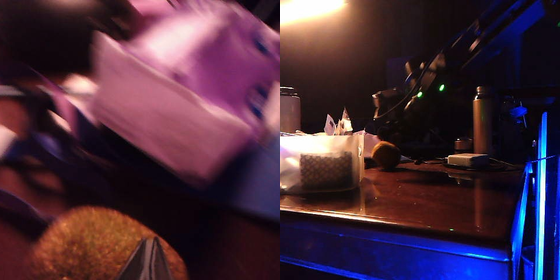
Right now, the kiwi near (98, 245) is 3.1 cm from the gripper tips.
